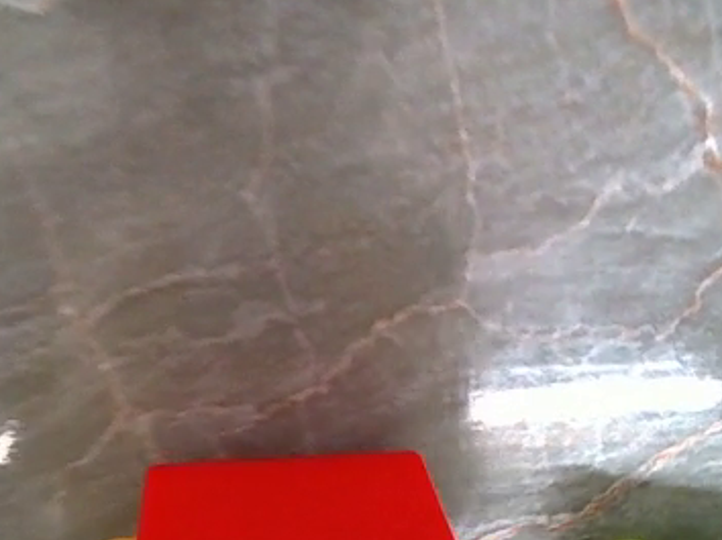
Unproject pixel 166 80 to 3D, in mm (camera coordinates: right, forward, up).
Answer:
(-20, 80, 19)

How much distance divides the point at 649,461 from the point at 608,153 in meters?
0.042

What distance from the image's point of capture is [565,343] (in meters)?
0.098

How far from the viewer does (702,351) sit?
0.101 m

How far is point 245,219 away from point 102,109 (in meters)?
0.019

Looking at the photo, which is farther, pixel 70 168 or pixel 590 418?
pixel 590 418

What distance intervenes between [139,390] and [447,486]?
0.040 meters

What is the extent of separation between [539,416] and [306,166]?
1.69 inches

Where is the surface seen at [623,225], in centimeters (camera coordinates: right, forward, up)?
(2.9, 9.4, 0.5)

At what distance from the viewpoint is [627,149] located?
0.091m

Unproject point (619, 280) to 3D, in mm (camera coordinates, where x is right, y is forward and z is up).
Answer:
(30, 96, -1)

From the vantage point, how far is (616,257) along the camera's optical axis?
0.095 m

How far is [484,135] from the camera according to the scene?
87 mm

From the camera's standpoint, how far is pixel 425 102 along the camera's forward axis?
8.5 cm

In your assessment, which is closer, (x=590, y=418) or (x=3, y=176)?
(x=3, y=176)

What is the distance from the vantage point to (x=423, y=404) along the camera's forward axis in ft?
0.320

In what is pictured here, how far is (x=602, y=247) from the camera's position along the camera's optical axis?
0.094 meters

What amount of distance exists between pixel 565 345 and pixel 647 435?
0.018 metres

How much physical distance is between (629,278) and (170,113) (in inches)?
2.18

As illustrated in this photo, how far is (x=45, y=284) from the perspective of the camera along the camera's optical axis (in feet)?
0.278
